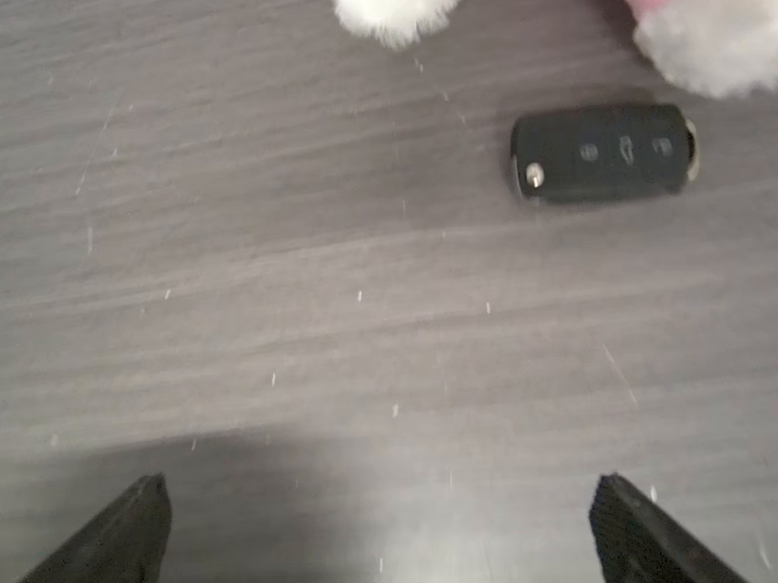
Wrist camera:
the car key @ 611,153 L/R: right
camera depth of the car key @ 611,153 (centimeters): 17.0
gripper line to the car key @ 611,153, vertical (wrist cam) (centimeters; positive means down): -4.1
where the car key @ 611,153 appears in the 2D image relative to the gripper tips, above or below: above
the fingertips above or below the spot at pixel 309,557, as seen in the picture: above
